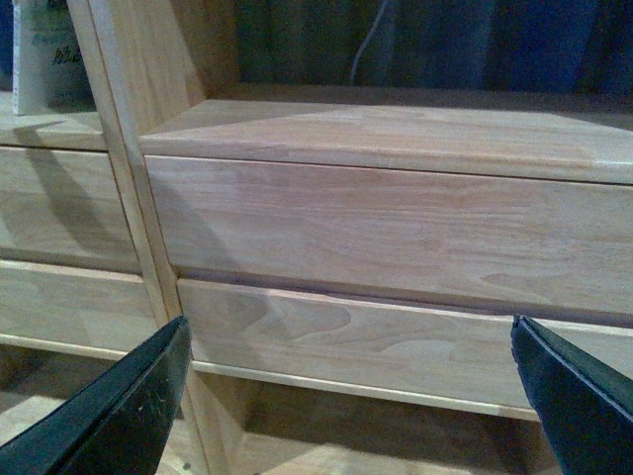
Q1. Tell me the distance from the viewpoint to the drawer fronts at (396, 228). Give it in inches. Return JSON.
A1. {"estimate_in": 14.7}

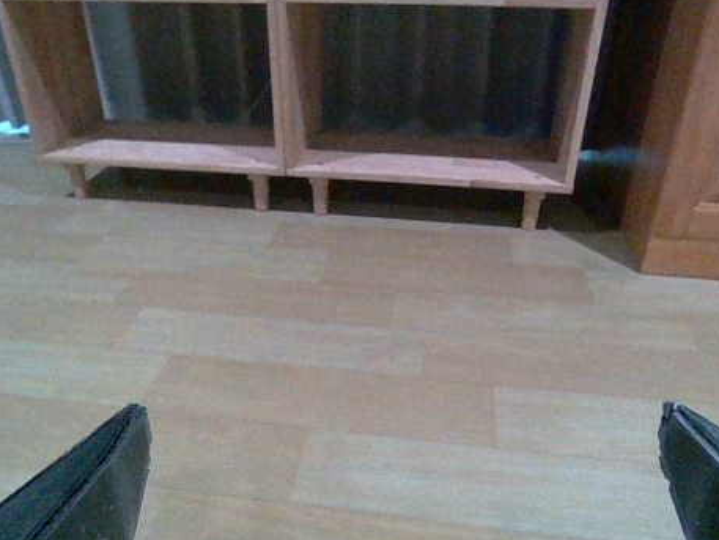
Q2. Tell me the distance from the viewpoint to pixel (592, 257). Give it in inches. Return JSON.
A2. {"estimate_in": 47.6}

